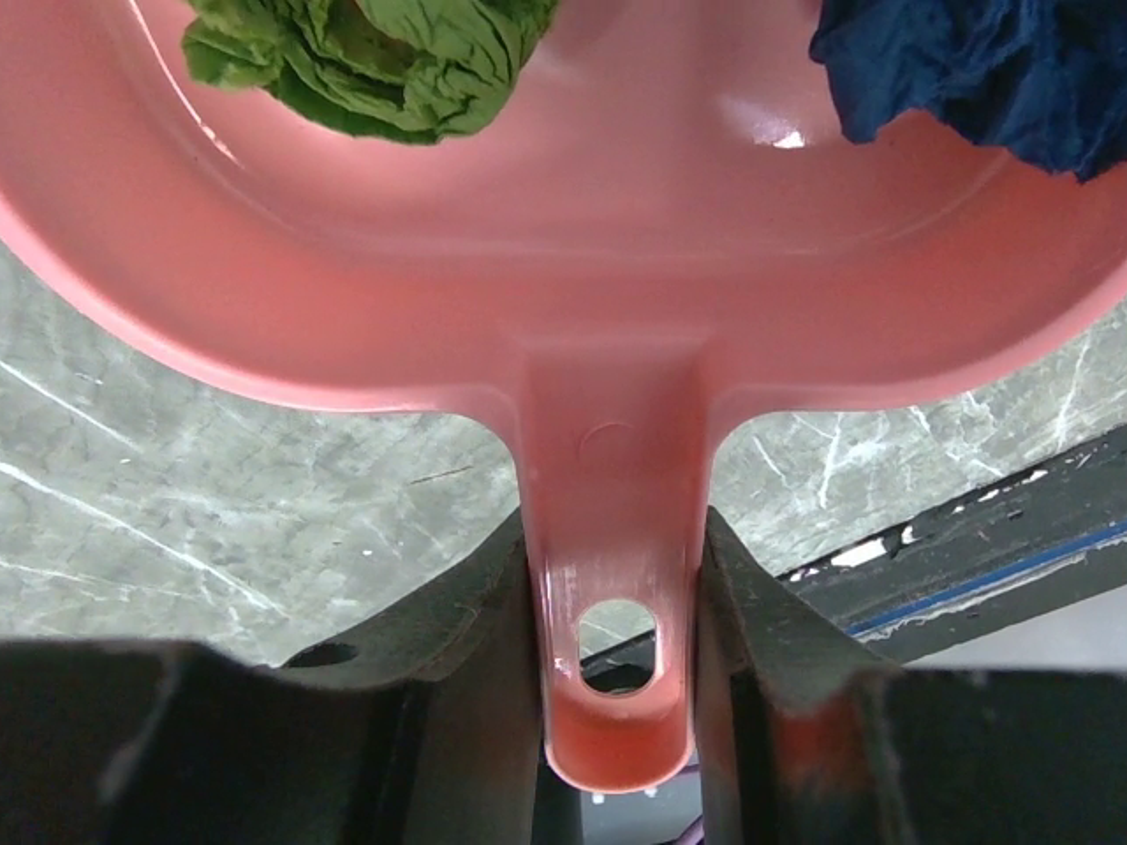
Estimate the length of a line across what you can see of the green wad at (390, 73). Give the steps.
True span ≈ 3.6 cm
Endpoints: (191, 73), (518, 73)
Span in the image = 518 − 191 = 327 px
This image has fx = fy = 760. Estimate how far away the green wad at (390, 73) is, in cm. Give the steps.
Depth = focal length × true span / span in the image = 760 × 3.6 / 327 = 8.4 cm
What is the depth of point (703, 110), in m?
0.114
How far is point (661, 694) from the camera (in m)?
0.123
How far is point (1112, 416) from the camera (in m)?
0.220
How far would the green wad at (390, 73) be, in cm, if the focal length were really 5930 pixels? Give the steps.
Depth = focal length × true span / span in the image = 5930 × 3.6 / 327 = 65.3 cm
